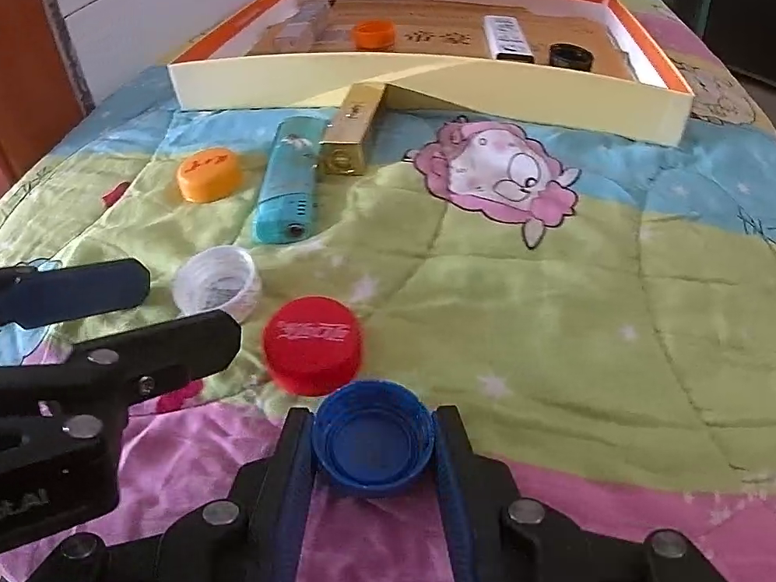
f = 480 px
Q: If the orange lid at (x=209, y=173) were pushed to the left in the image, would it end up nearer the photo's centre?
a) yes
b) no
A: b) no
Q: In 'the red cap at (x=313, y=342) is ___ the camera than the orange lid', which phrase, closer to or farther from, would make the sentence right?
a) closer to
b) farther from
A: a) closer to
Q: If the camera had to dodge the orange lid, which way should it dodge, right or left?
a) right
b) left
A: a) right
Q: Under the rule 'ignore the red cap at (x=313, y=342) unless it is the nearer of it and the orange lid to the lens', is the red cap at (x=313, y=342) ignored?
a) yes
b) no
A: b) no
